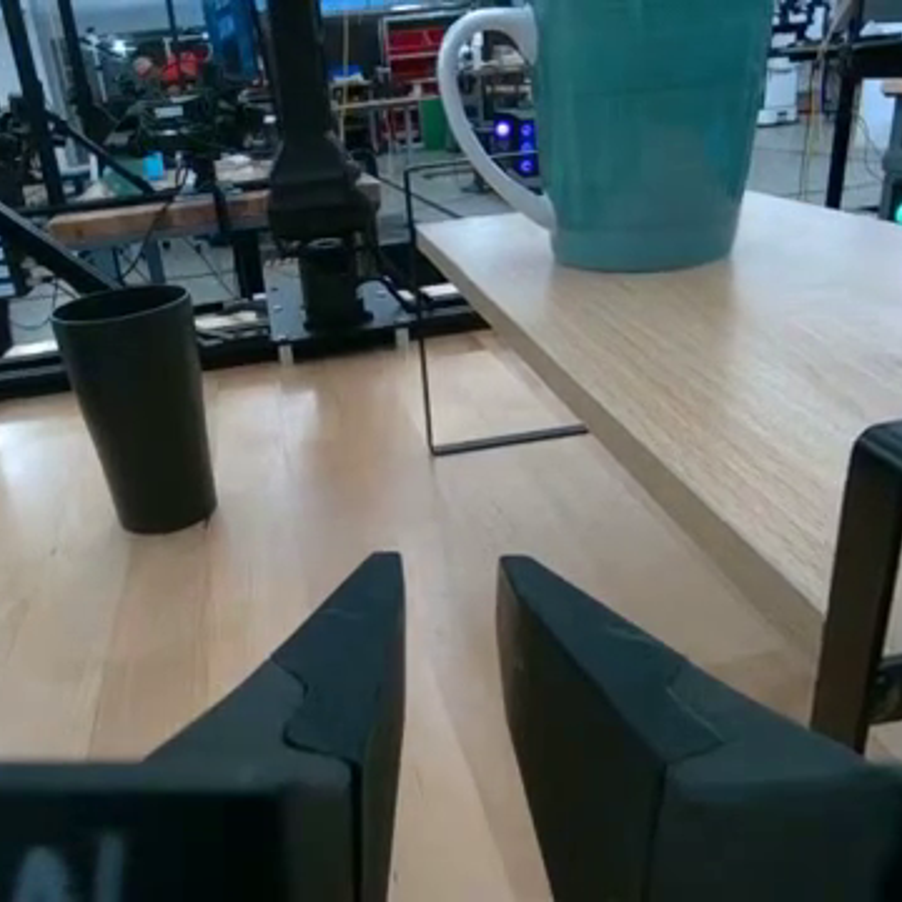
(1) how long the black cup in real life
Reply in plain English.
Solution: 5.7in end to end.
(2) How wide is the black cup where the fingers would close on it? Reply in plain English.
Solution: Something like 2.6in.
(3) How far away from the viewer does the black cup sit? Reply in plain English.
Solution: I'd say 17.6in.
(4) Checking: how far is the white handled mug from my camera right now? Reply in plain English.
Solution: 11.9in or so.
